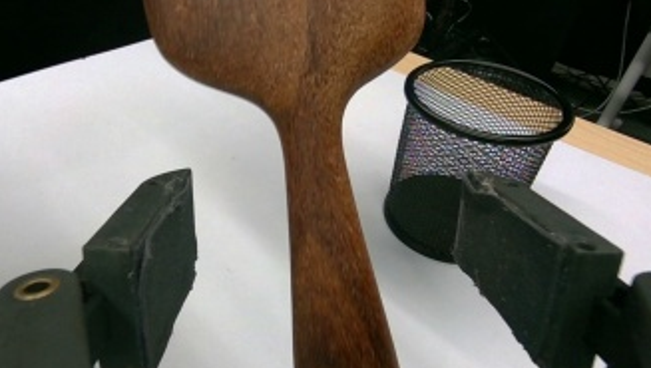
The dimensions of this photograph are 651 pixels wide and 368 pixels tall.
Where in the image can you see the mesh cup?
[466,160]

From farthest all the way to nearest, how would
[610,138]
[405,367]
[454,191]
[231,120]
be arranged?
[610,138], [231,120], [454,191], [405,367]

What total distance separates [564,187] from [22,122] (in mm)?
450

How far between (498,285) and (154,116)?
0.356 meters

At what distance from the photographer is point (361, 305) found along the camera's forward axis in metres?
0.119

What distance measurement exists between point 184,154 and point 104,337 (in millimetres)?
291

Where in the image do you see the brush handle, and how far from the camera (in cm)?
(331, 263), 11.8 cm

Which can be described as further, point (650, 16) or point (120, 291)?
point (650, 16)

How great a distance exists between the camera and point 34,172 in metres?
0.310

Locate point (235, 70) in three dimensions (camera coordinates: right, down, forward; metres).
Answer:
(-0.024, -0.030, 0.112)

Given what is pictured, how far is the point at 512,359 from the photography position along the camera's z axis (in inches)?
9.18

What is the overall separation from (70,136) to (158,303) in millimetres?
335

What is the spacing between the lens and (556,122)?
0.241 metres

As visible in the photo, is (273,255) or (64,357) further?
(273,255)

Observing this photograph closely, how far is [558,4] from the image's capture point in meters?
1.432

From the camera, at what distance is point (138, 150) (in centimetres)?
34.0

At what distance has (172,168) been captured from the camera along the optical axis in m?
0.326

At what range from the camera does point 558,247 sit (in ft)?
0.235

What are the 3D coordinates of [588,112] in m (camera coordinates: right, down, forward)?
(0.937, -0.259, 1.619)
